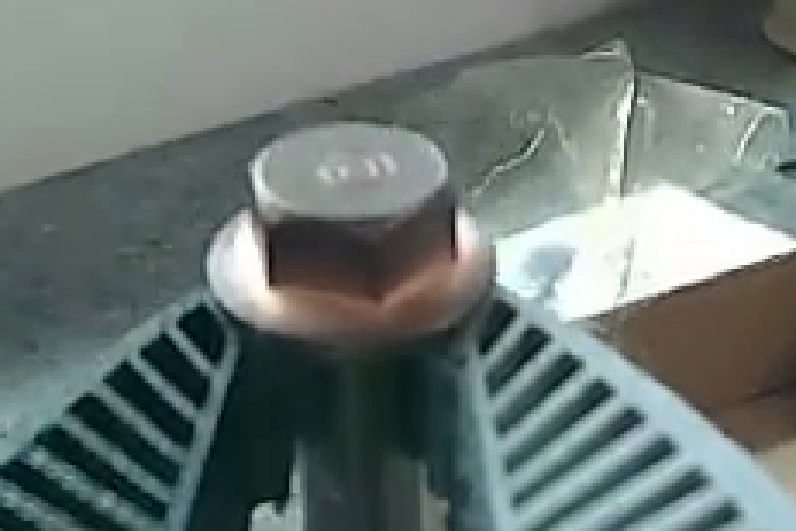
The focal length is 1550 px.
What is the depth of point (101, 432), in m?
0.109
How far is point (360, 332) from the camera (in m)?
0.110
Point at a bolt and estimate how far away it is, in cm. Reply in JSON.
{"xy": [349, 198], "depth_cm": 11.1}
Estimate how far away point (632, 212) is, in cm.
52.5
